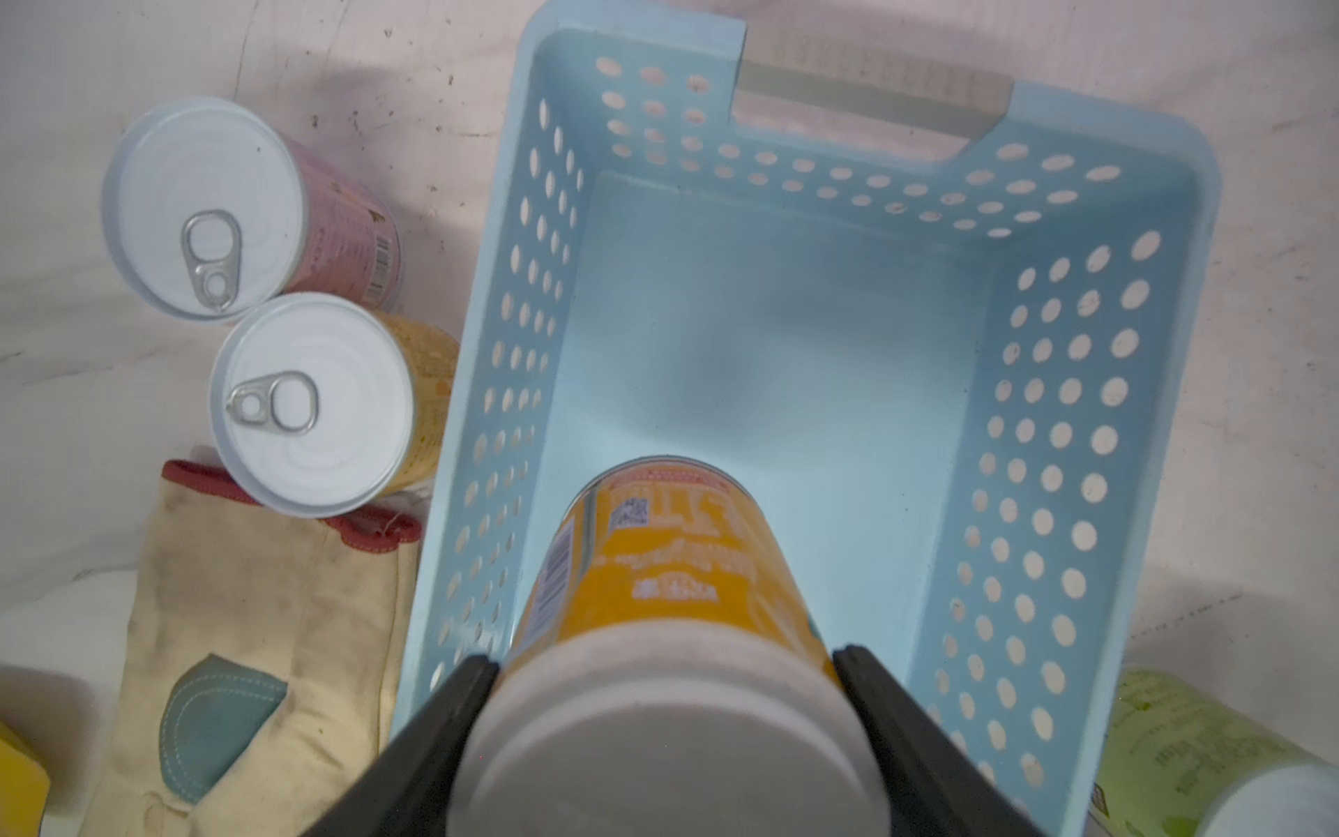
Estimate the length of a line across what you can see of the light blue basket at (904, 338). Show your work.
Actual size ≈ 20.9 cm
Opposite edges: (462, 354), (1156, 488)
Size in the image = √((1156 - 462)² + (488 - 354)²) = 707 px
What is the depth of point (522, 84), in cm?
14.1
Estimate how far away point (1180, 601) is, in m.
0.222
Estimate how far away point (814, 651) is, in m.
0.076
